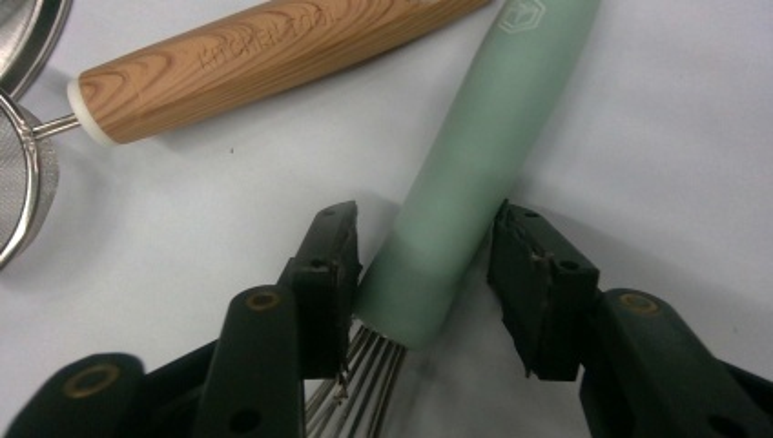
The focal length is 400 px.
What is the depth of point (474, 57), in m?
0.11
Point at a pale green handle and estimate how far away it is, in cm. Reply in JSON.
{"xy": [527, 55], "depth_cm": 10.1}
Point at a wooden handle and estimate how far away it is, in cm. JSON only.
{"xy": [288, 41], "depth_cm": 10.6}
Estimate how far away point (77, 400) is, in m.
0.05
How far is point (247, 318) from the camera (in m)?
0.06
